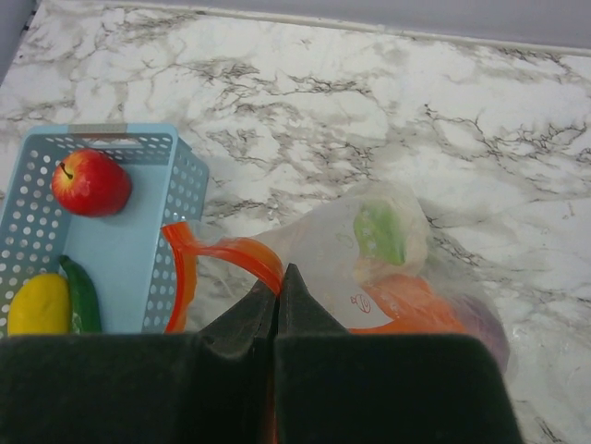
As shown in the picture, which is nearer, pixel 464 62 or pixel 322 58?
pixel 464 62

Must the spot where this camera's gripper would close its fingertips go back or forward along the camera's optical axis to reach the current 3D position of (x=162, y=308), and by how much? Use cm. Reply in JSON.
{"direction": "forward", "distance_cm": 20.7}

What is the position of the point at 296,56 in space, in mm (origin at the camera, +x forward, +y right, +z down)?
(441, -1, -204)

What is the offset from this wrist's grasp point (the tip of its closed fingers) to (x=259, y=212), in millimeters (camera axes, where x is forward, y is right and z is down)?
(260, -37, -33)

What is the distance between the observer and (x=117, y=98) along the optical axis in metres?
0.504

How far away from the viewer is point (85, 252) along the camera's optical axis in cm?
45.9

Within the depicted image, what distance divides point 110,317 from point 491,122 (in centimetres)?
47.5

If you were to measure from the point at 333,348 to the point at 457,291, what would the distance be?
338mm

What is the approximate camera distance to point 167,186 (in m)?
0.349

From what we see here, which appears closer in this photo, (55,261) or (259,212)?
(259,212)

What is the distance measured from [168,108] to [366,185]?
0.283 meters

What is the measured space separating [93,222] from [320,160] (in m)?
0.304

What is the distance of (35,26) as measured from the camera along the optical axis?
1.924 ft

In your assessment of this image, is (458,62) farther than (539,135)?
Yes

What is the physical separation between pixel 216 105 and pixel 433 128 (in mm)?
261

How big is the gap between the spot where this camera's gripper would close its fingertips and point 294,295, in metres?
0.043

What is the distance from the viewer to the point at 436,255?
0.350 metres

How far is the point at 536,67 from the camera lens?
0.364 meters

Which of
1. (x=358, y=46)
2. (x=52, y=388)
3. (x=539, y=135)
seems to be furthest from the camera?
(x=358, y=46)

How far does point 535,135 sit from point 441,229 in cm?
12.9

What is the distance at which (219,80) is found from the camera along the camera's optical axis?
1.523ft

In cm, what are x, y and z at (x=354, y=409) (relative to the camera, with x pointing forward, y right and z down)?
(3.0, 0.5, 1.5)

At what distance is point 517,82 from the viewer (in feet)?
1.199

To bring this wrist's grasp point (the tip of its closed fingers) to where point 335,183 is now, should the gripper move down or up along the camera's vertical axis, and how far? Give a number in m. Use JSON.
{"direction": "up", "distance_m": 0.063}

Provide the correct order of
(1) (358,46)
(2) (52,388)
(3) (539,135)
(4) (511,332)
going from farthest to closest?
(1) (358,46)
(3) (539,135)
(4) (511,332)
(2) (52,388)

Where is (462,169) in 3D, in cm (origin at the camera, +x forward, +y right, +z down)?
(36.1, 16.4, -5.4)

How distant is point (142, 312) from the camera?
1.089ft
